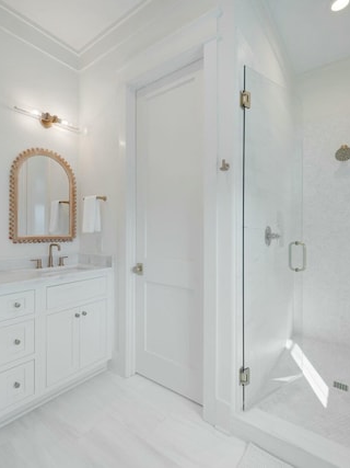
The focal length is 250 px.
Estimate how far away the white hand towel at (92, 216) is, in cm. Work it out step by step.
Edge pixels: (91, 195), (91, 233)
Physical size: about 31.6 cm
Size in the image = 233 - 195 = 38 px
Distance = focal length * physical size / size in the image = 250 * 31.6 / 38 = 207.9 cm
